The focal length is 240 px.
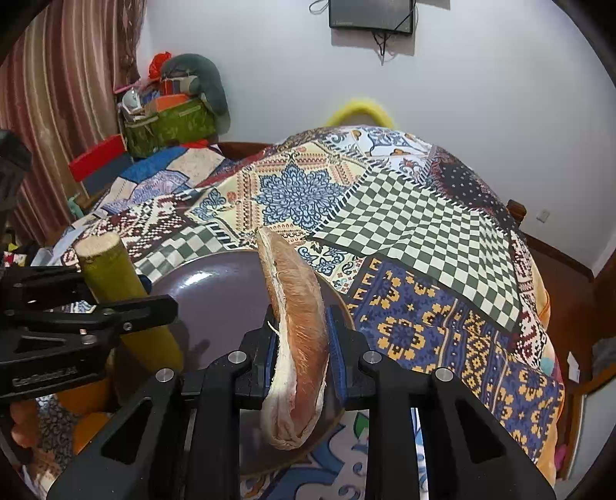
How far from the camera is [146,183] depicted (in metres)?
0.71

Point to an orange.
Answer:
(82, 396)

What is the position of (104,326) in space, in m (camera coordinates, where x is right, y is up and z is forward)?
(-0.089, -0.032, 0.077)

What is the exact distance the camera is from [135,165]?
29.11 inches

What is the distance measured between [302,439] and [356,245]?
0.20 metres

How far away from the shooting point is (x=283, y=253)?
0.11m

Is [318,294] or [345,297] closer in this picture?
[318,294]

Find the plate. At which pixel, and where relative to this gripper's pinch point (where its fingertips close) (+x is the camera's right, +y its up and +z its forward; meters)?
(215, 292), offset (-0.077, 0.003, 0.072)

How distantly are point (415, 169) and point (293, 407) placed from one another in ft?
1.30

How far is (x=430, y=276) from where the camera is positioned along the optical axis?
0.21 m

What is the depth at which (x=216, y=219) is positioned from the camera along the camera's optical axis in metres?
0.27

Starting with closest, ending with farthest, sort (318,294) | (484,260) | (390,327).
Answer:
1. (318,294)
2. (390,327)
3. (484,260)

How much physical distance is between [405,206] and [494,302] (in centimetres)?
18.0

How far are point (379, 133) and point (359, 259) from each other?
308 millimetres

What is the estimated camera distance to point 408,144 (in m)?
0.40

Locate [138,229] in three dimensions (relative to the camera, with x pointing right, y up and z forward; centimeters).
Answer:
(-20.7, 3.4, 25.3)

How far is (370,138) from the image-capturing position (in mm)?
391

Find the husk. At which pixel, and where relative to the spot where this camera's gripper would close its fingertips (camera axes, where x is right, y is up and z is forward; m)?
(297, 330), offset (-0.003, 0.008, -0.042)

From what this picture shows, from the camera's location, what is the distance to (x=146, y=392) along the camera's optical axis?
0.177 feet

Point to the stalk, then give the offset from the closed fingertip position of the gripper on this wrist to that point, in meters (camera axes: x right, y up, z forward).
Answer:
[119,285], offset (-0.099, 0.020, -0.029)

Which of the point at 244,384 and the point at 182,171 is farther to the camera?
the point at 182,171
